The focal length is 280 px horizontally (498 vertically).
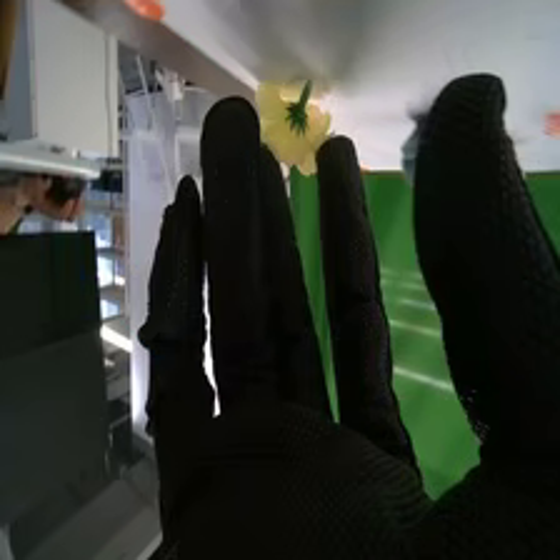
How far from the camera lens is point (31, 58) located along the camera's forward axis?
799 mm

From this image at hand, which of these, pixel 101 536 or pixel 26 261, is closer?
pixel 26 261

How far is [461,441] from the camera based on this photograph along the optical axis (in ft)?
3.80

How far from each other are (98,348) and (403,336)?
1146mm

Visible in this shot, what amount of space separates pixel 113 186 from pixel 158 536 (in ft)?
9.23

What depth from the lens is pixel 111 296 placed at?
166.76 inches

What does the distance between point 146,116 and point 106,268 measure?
209.1 cm

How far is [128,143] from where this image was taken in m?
3.05

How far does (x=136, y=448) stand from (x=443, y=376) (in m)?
3.43

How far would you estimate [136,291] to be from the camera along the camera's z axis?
3.15m

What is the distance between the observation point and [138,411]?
3.32 m

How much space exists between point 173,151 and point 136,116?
1.865ft

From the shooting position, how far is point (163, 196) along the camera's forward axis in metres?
2.90

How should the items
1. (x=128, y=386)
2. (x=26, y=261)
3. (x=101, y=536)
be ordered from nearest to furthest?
(x=26, y=261), (x=101, y=536), (x=128, y=386)

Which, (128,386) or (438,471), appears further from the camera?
(128,386)

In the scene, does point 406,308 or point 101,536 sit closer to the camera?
point 406,308

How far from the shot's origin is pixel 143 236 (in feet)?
9.99

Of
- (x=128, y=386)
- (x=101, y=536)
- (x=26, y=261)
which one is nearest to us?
(x=26, y=261)

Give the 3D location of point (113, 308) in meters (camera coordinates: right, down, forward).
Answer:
(-2.540, 0.260, 4.219)

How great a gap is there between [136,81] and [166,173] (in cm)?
66.6

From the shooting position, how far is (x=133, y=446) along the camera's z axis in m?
3.40

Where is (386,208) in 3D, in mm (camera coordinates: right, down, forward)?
(456, -172, 1244)

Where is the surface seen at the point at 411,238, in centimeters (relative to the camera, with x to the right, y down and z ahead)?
(55.2, -9.5, 121.0)
